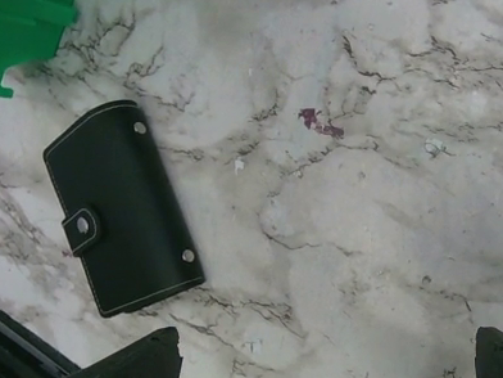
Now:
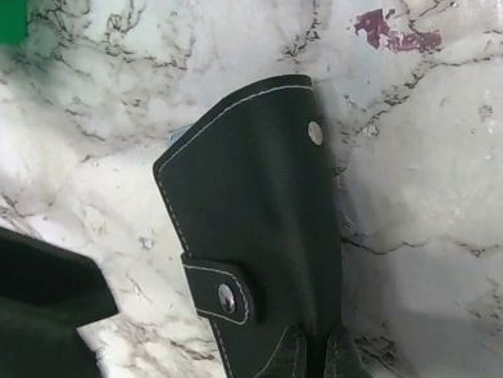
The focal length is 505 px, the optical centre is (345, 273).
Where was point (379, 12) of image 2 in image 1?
[313, 110]
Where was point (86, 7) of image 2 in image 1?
[115, 52]
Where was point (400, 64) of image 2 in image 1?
[320, 141]
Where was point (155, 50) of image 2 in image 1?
[163, 94]
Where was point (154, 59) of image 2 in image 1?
[161, 99]
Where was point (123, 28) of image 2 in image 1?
[142, 74]
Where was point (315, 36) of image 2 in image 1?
[274, 113]
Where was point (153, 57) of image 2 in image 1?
[160, 97]
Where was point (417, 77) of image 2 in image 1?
[328, 150]
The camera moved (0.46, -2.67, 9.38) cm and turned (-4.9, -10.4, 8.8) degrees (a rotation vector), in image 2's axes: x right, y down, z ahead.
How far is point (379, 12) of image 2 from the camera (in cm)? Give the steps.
Match in image 1: (313, 110)
Lens distortion: small
With the camera's turn undone = (313, 110) rotated by (4.9, 10.4, -8.8) degrees = (376, 61)
Disparity in y = 61 − 12 = 49 px
Pixels from centre = 61 − 273 = -212 px
Depth = (focal length × move down − pixels from centre × move ahead) ÷ disparity = (505 × (-2.67) − (-212) × 9.38) ÷ 49 = (-1348.35 − (-1988.56)) ÷ 49 = 640.21 ÷ 49 = 13.1 cm
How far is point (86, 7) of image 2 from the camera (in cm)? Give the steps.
Match in image 1: (115, 52)
Lens distortion: small
With the camera's turn undone = (115, 52) rotated by (4.9, 10.4, -8.8) degrees = (179, 46)
Disparity in x = 179 − 86 = 93 px
Pixels from centre = 179 − 345 = -166 px
Depth = (focal length × move right − pixels from centre × move ahead) ÷ disparity = (505 × 0.46 − (-166) × 9.38) ÷ 93 = (232.3 − (-1557.08)) ÷ 93 = 1789.38 ÷ 93 = 19.2 cm
